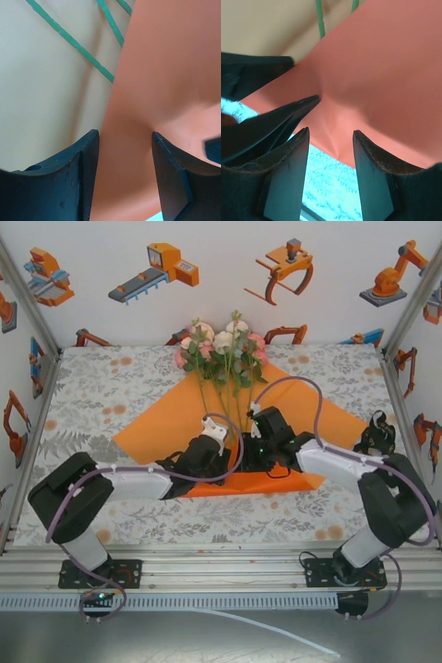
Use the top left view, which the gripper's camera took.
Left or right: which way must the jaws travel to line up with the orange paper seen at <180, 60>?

right

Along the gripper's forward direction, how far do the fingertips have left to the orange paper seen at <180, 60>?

58 mm

